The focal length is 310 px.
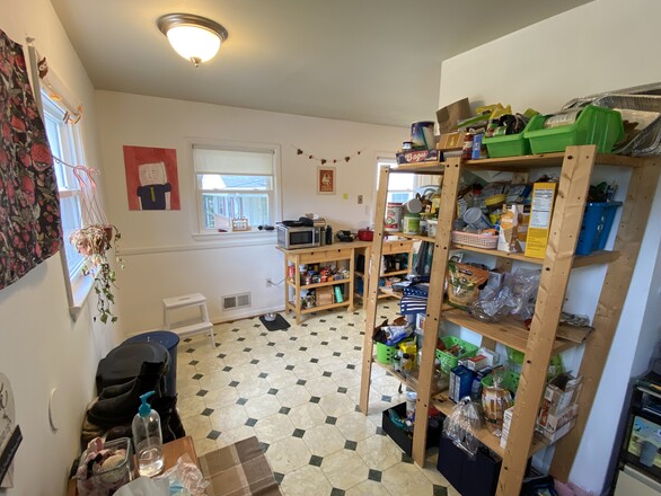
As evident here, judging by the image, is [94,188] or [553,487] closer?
[553,487]

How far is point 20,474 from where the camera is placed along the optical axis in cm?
80

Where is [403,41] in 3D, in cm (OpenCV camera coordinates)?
(41, -116, 179)

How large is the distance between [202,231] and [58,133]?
5.77 ft

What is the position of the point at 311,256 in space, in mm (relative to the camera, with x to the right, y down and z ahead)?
(-217, 101, 3626)

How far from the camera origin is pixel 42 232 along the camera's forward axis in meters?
1.00

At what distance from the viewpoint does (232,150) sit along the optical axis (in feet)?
11.3

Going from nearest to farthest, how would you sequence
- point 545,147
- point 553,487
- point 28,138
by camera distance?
point 28,138, point 545,147, point 553,487

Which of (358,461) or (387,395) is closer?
(358,461)

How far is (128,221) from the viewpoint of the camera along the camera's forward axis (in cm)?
304

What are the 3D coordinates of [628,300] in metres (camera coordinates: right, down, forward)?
(1.26, 0.22, 1.33)

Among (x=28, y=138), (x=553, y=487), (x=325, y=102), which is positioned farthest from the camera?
(x=325, y=102)

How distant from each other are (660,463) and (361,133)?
12.9ft

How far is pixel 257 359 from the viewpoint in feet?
9.53

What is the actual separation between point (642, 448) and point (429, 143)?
1.68 m

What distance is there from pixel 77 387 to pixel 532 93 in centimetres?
258

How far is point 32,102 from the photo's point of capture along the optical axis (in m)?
1.03

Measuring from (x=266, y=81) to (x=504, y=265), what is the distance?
2203 mm

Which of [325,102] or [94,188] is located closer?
[94,188]

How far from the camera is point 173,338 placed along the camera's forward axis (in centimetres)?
215

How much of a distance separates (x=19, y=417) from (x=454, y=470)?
1.87 m

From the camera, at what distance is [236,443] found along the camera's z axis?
6.40 feet

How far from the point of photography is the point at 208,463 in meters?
1.81
